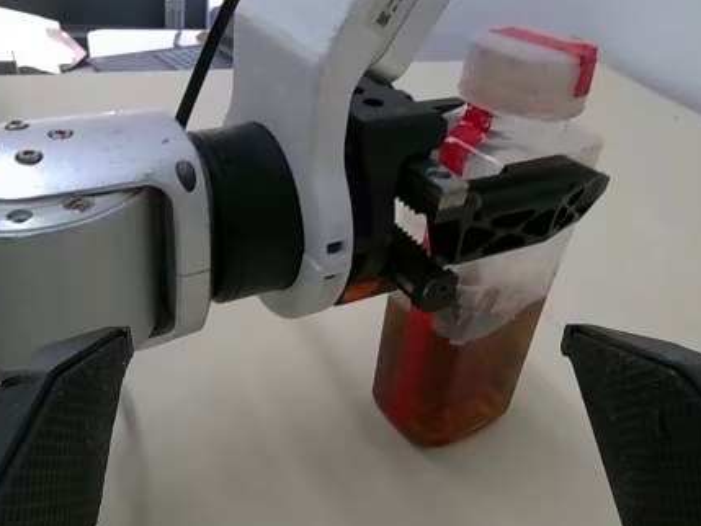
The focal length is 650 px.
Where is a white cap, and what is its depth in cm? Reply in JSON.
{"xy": [523, 72], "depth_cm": 18.3}
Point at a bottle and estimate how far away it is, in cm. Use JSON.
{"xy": [450, 363], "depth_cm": 24.0}
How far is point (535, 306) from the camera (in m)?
0.238
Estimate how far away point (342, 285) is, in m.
0.175
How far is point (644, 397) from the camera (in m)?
0.082
